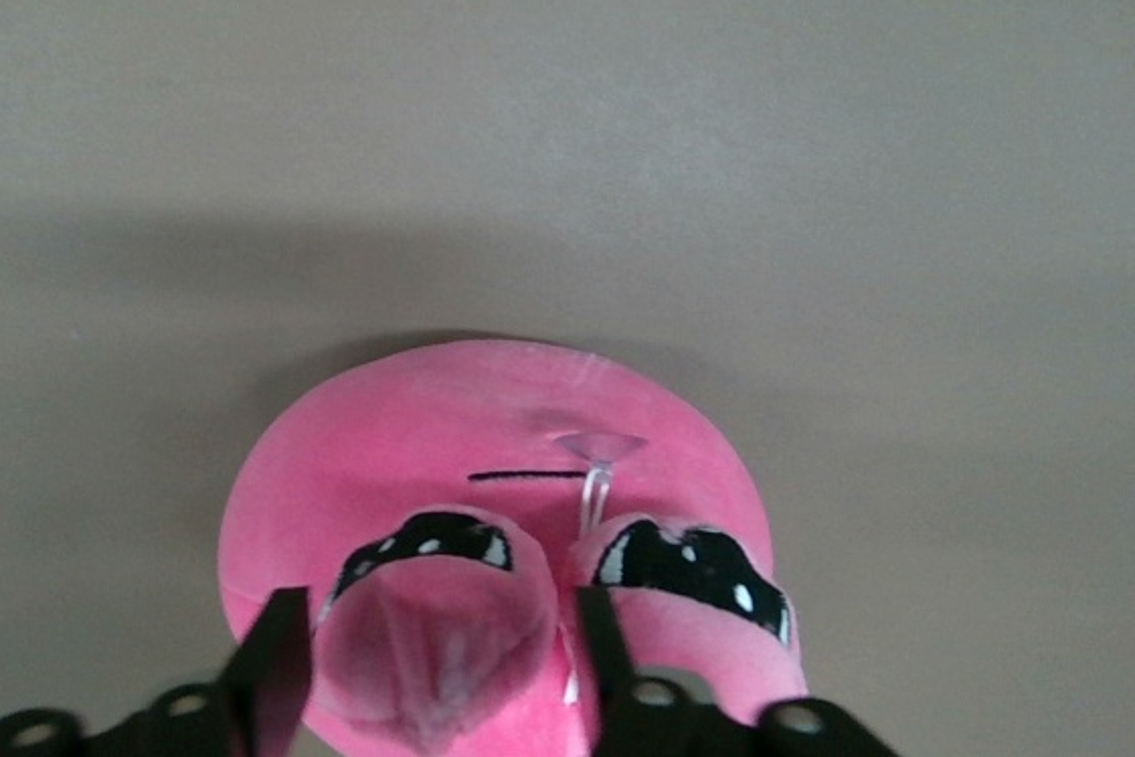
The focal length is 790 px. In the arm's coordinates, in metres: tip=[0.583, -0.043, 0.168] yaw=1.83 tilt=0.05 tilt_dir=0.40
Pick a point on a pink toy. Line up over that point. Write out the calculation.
Pink toy: at (450, 486)
Spot straight below the gripper: (440, 624)
Error right in the image ≈ -0.001 m
Error up in the image ≈ 0.000 m
Image right, in the arm's axes = (cos(yaw), sin(yaw)) = (cos(1.83), sin(1.83)) = (-0.256, 0.967)
Image up, in the arm's axes = (-sin(yaw), cos(yaw)) = (-0.967, -0.256)
Move = error right * image right + error up * image up = -0.001 * (-0.256, 0.967) + 0.000 * (-0.967, -0.256) = (0.000, -0.001) m
Target = tip + move = (0.583, -0.043) + (0.000, -0.001) = (0.583, -0.044) m
Distance to move = sqrt(0.000^2 + (-0.001)^2) = 0.001 m
Already lined up (within 0.02 m)? 0.001 < 0.02, so yes
